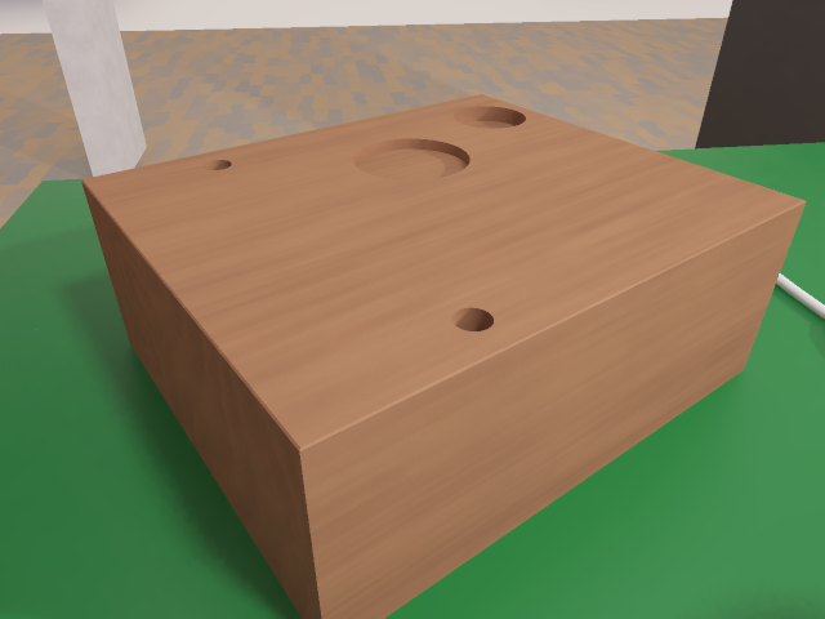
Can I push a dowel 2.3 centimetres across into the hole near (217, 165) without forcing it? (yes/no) no
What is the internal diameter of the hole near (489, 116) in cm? roughly 3.6 centimetres
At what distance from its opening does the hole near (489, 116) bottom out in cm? roughly 0.8 centimetres
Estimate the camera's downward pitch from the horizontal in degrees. roughly 34°
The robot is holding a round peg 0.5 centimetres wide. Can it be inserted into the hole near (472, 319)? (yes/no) yes
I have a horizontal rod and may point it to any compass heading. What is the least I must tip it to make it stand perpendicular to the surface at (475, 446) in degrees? roughly 0°
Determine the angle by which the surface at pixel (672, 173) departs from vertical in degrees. roughly 90°
